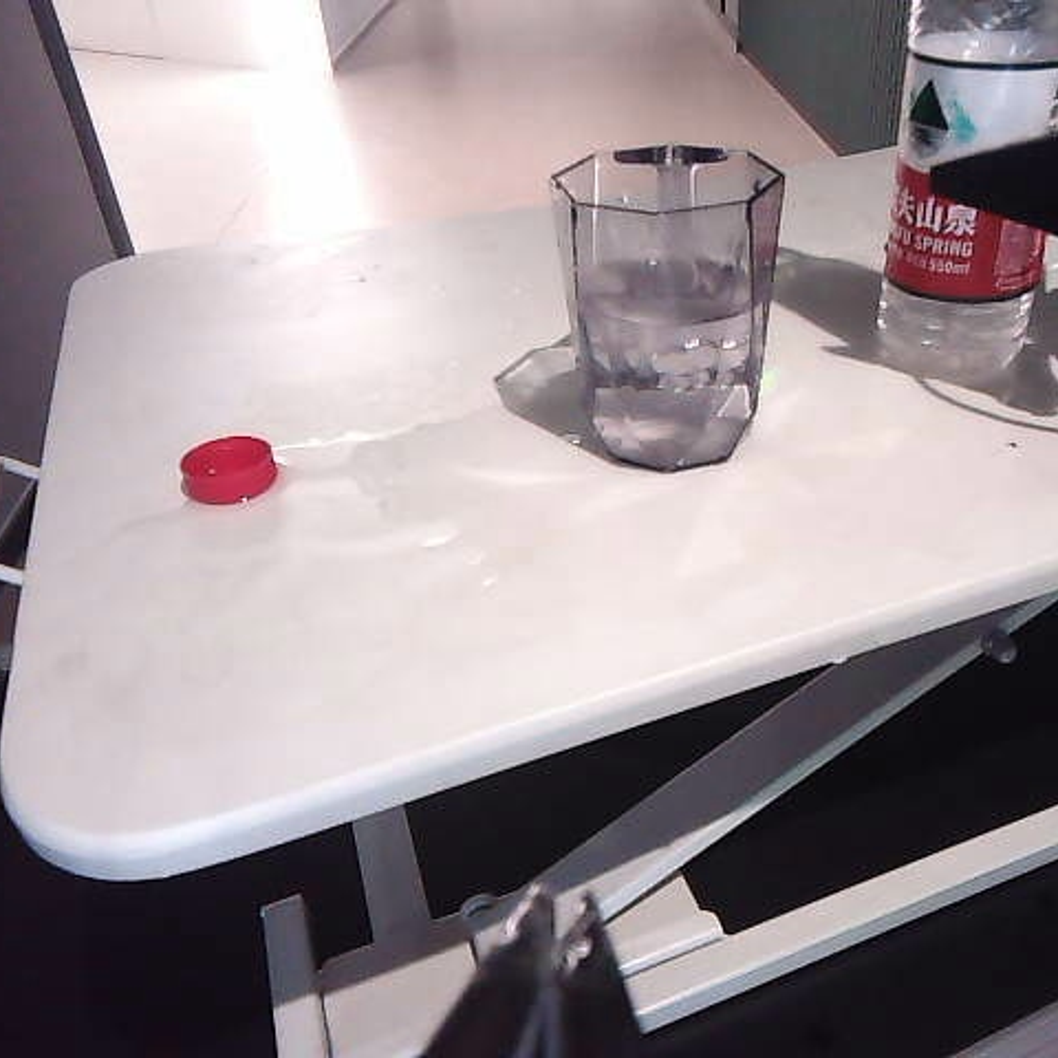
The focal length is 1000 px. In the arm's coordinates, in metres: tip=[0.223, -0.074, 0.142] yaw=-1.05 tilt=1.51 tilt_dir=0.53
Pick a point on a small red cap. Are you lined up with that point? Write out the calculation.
Small red cap: at (228, 468)
Where the gripper would land, going straight down: below the image
Gap right in the image ≈ -0.162 m
Gap up in the image ≈ 0.272 m
Image right, in the arm's axes = (cos(yaw), sin(yaw)) = (cos(-1.05), sin(-1.05)) = (0.498, -0.867)
Image up, in the arm's axes = (-sin(yaw), cos(yaw)) = (0.867, 0.498)
Move = gap right · image right + gap up · image up = -0.162 · (0.498, -0.867) + 0.272 · (0.867, 0.498) = (0.155, 0.276) m
Target = tip + move = (0.223, -0.074) + (0.155, 0.276) = (0.378, 0.202) m
Distance to move = √(0.155² + 0.276²) = 0.317 m
Lined up (within 0.02 m)? 0.317 ≥ 0.02, so no
